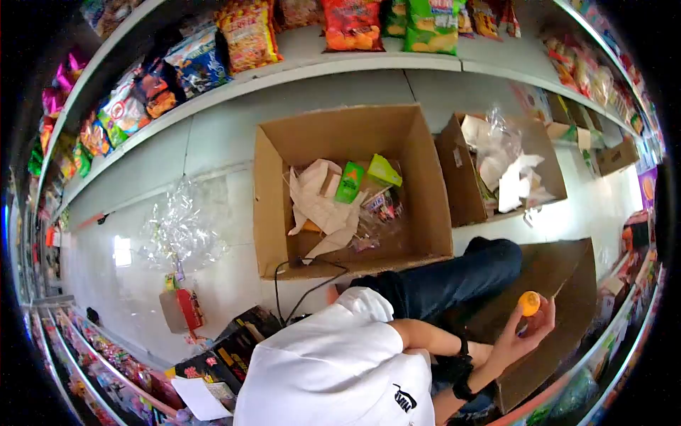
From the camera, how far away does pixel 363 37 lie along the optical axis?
1.304 feet

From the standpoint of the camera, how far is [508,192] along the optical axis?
1.820ft

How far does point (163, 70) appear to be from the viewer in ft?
1.163

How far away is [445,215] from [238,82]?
66.9cm

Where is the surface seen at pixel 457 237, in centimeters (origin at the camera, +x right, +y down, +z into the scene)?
(53.9, 11.2, 89.2)

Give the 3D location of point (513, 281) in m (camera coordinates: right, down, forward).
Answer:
(0.447, 0.175, 0.408)

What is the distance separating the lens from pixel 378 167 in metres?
0.891

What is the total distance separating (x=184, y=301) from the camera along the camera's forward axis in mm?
855

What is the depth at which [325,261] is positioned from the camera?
35.00 inches

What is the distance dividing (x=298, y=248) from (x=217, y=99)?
0.644 m

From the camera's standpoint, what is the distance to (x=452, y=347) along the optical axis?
13.24 inches

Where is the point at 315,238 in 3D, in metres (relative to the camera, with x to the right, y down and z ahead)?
(-0.101, 0.104, 0.897)

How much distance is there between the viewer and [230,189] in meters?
1.053

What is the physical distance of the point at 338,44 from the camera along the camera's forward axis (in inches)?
16.33

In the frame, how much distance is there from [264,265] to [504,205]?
2.462ft
